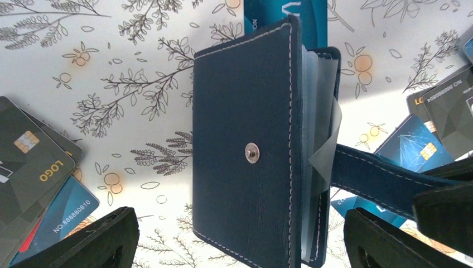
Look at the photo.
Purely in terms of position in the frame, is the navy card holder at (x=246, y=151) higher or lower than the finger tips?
Higher.
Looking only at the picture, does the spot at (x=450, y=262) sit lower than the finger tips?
Yes.
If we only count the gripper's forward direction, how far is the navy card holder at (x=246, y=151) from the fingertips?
2.1 centimeters.
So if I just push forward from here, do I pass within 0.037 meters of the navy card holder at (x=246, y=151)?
Yes.
